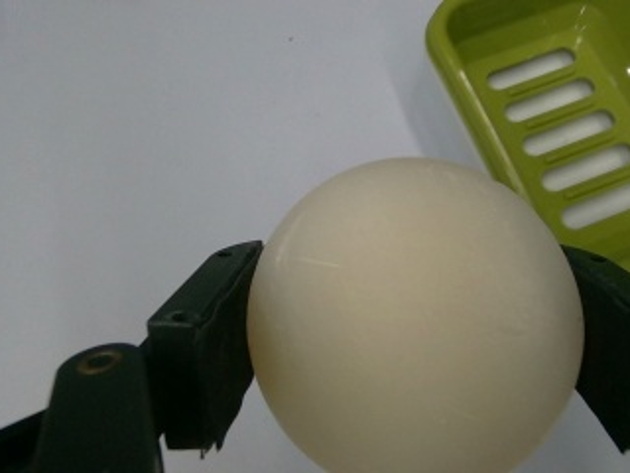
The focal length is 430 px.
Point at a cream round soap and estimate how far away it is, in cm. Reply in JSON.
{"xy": [416, 312], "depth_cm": 7.2}
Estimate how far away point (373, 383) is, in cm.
7.2
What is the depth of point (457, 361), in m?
0.07
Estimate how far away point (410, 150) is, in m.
0.19
